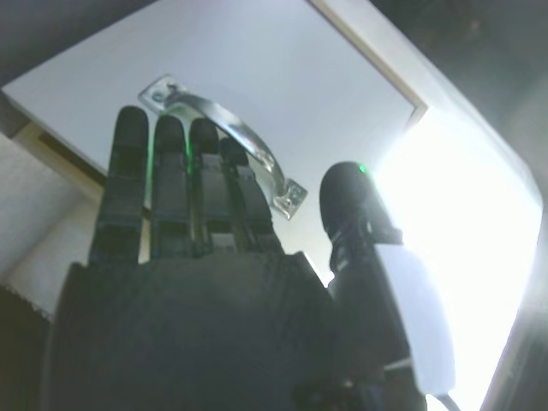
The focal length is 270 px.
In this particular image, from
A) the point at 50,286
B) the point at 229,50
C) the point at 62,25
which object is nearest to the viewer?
the point at 62,25

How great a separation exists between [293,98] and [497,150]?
0.62m

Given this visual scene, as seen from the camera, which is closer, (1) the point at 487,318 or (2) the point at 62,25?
(2) the point at 62,25

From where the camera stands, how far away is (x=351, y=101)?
0.28 meters

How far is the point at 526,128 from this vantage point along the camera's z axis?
0.70m

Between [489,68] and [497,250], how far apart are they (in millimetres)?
470

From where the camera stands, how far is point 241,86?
0.25m

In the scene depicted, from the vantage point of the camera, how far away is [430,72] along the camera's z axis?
573 mm

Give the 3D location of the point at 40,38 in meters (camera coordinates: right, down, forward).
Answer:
(-0.147, -0.114, 0.159)

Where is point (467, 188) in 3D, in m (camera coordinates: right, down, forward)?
(0.416, -0.069, 0.576)

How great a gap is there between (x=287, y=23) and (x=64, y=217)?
0.37m

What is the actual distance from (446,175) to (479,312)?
299mm

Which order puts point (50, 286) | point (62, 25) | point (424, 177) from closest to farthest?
point (62, 25) < point (50, 286) < point (424, 177)

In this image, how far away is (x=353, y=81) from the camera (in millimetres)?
286

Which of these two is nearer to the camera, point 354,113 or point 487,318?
point 354,113

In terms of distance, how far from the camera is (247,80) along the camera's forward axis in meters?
0.25

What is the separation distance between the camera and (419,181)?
0.54 m

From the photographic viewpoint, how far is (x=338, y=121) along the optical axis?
279 mm

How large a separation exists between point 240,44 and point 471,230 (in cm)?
58.2

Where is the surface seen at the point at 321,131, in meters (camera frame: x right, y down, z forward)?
(0.046, -0.089, 0.273)

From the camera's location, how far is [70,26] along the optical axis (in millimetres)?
170

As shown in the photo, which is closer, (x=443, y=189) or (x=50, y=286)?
(x=50, y=286)

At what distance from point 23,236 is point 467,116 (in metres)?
0.83
